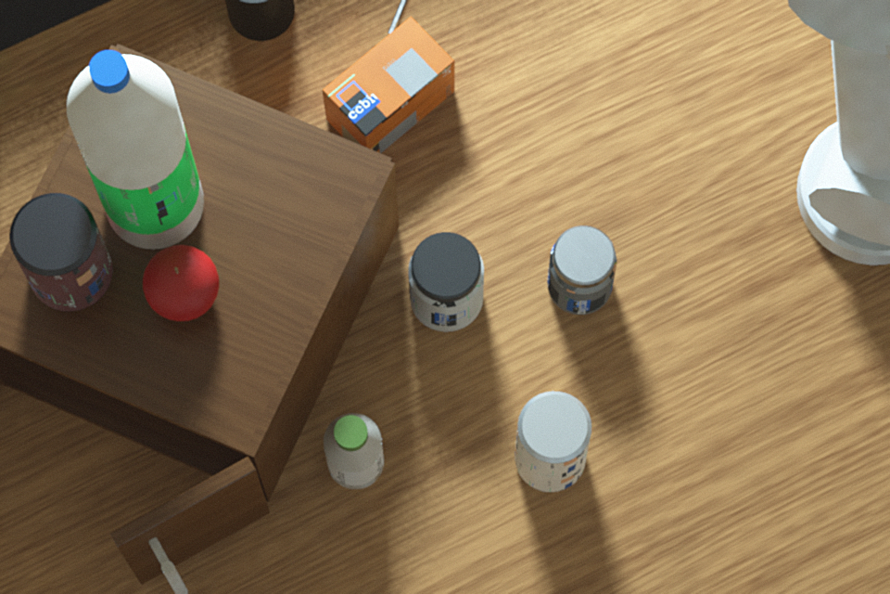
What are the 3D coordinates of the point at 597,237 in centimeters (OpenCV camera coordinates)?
(14.1, -5.5, 231.7)

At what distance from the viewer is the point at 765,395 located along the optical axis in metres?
2.369

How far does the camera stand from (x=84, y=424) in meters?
2.364

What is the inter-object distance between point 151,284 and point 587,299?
423mm

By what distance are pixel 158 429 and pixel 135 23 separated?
417mm

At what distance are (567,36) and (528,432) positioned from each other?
0.451 meters

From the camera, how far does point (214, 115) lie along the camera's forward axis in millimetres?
2269

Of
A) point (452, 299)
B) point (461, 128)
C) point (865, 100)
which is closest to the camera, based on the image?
point (865, 100)

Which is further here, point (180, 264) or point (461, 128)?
point (461, 128)

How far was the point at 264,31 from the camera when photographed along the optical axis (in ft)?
8.060

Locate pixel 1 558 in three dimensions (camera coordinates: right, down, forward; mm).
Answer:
(-410, 241, 2326)

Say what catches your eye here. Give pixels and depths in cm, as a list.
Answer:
- box (390,88): 238.1 cm
- can (61,251): 211.5 cm

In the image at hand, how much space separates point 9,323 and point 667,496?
625 mm

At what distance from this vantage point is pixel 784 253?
7.909 ft

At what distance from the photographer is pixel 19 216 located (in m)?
2.125

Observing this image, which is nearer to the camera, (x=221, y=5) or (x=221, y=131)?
(x=221, y=131)

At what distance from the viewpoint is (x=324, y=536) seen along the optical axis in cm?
233.1

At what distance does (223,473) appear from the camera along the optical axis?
2.170 metres
